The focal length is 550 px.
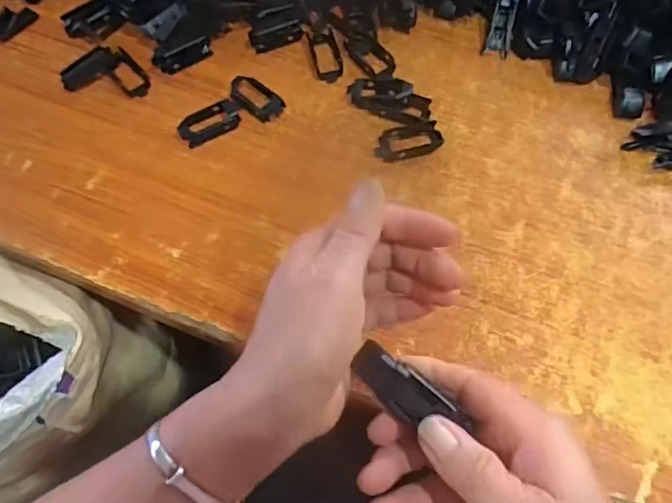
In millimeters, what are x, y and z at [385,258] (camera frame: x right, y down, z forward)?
(28, 4, 309)

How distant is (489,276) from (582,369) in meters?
0.082

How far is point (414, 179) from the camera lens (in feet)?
1.350

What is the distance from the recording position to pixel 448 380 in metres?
0.281

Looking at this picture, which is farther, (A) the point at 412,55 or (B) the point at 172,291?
(A) the point at 412,55

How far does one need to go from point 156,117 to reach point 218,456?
30.0 cm

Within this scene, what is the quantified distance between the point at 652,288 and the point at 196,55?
395mm

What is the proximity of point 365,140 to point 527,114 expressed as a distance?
5.10 inches

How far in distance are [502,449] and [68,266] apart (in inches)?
12.12

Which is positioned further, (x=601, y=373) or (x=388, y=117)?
(x=388, y=117)

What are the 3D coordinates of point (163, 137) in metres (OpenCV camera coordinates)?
(-0.137, -0.090, 0.437)

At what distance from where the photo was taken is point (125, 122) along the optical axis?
44.5 centimetres

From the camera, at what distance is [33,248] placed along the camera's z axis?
395mm

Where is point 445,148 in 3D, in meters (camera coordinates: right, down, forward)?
(0.084, -0.079, 0.422)

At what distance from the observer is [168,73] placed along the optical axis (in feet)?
1.523

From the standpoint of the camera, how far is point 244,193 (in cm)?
41.7

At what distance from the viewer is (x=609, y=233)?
386mm

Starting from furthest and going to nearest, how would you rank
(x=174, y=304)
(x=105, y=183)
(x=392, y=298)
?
(x=105, y=183) → (x=174, y=304) → (x=392, y=298)

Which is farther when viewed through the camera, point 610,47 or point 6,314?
point 610,47

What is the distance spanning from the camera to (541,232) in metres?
0.388

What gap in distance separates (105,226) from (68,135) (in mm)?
97

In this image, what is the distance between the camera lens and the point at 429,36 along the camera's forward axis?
18.64 inches

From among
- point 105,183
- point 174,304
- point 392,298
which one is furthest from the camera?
point 105,183
